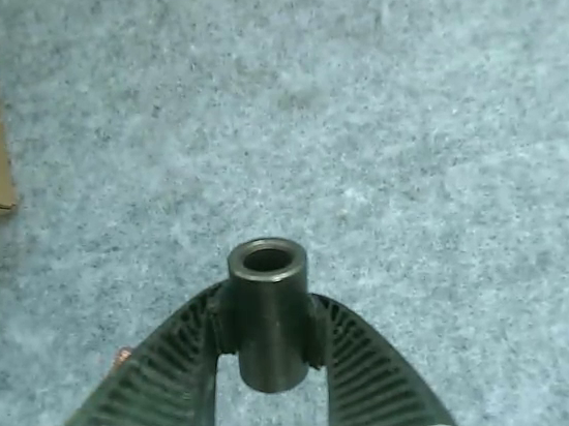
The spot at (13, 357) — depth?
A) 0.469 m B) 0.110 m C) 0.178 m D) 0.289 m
C)
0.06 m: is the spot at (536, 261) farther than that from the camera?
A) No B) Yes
B)
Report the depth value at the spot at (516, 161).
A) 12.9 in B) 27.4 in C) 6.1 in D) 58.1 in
C)
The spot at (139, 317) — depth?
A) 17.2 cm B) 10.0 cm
A)
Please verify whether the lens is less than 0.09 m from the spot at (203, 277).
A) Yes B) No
B)
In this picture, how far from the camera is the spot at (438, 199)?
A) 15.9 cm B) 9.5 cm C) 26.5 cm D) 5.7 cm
A)
